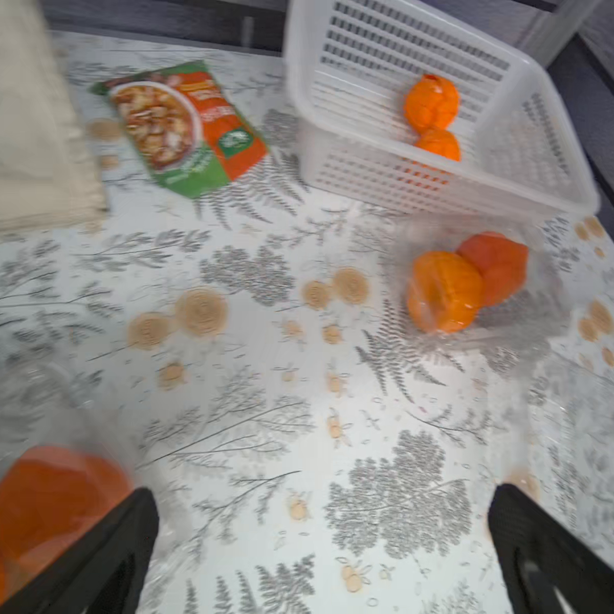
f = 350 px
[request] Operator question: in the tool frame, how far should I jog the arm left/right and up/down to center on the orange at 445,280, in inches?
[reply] Shift 4.5 inches right and 1.3 inches down.
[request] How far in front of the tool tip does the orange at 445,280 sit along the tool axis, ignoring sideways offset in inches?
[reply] Roughly 8.9 inches ahead of the tips.
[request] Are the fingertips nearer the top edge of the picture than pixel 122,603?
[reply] Yes.
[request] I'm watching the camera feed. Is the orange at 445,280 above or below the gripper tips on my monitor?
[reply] The orange at 445,280 appears above the gripper tips in the image.
